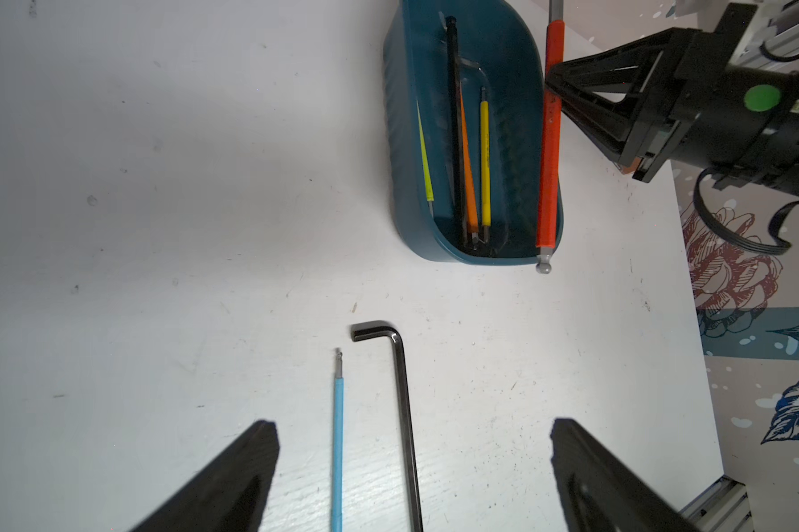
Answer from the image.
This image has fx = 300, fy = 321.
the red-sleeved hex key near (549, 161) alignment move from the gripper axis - Right 102 mm, then up 48 mm
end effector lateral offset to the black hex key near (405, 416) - Left 8 mm
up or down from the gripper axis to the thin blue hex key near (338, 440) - Down
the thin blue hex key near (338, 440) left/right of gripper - Left
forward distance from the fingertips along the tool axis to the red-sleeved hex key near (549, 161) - 175 mm
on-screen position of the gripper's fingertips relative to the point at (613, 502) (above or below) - Above
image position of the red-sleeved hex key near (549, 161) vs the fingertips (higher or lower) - Higher
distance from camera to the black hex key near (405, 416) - 244 mm
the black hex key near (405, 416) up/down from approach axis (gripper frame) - Down 127 mm
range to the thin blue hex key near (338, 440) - 216 mm
